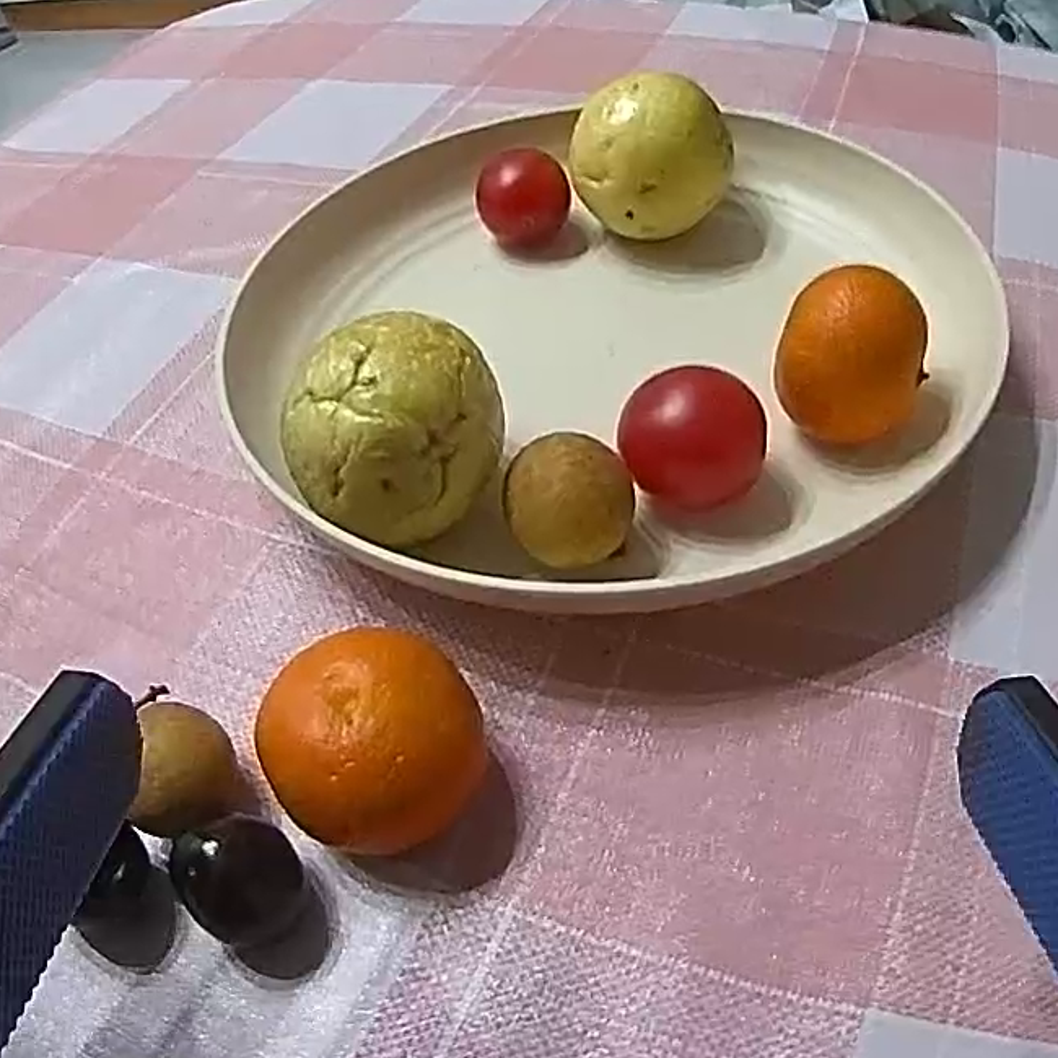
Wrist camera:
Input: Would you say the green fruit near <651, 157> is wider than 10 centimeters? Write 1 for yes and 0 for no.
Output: 0
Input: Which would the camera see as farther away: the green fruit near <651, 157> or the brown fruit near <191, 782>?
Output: The green fruit
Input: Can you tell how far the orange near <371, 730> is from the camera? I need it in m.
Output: 0.152 meters
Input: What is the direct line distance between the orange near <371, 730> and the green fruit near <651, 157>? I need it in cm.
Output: 17.3 centimeters
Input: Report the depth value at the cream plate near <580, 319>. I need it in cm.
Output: 26.9 centimeters
